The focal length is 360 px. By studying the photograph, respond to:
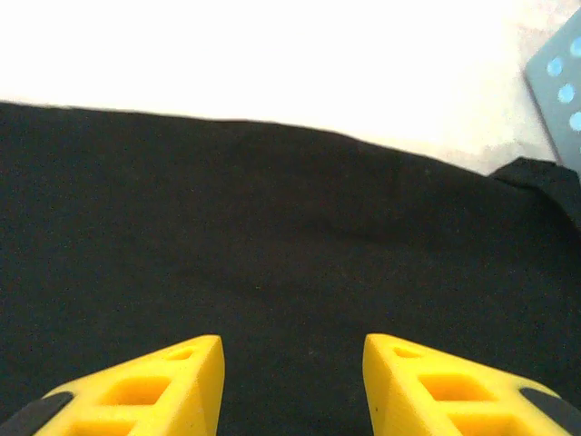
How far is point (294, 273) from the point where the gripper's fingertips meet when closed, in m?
0.088

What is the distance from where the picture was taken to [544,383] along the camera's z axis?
0.535ft

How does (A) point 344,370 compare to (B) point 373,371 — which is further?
(A) point 344,370

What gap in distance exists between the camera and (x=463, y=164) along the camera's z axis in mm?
190

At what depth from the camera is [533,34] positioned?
0.204 meters

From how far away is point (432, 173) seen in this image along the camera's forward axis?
0.183 meters

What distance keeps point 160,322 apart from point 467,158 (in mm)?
182

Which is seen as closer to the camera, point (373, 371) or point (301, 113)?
point (373, 371)

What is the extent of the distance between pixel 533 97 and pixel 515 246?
0.284 feet

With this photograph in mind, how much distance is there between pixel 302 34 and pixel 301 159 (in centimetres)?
7.8

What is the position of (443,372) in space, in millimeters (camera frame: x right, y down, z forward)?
(31, 30, 70)

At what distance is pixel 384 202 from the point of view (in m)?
0.184

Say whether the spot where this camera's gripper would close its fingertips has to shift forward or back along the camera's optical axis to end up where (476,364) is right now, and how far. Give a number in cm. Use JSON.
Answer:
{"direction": "back", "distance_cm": 2.1}

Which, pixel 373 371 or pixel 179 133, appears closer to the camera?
pixel 373 371

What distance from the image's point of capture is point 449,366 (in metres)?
0.071

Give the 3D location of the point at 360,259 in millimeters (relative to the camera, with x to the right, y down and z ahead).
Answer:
(38, 20, 181)

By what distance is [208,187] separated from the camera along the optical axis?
0.621 feet

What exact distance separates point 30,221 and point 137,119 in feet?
0.257

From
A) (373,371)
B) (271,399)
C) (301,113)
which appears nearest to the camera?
(373,371)

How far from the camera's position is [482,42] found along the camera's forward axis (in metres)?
0.204

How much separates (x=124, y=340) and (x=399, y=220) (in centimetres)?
15.1

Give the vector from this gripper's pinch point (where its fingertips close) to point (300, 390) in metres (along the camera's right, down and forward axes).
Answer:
(0.006, 0.046, 0.077)

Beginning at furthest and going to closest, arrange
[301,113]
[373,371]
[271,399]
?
[301,113], [271,399], [373,371]

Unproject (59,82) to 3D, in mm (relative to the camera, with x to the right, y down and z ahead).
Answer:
(-131, -79, 203)

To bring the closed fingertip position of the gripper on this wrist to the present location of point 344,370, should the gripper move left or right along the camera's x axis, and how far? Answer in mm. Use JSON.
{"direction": "right", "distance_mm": 26}

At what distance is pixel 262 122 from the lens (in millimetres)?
195

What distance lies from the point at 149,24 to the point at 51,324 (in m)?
0.175
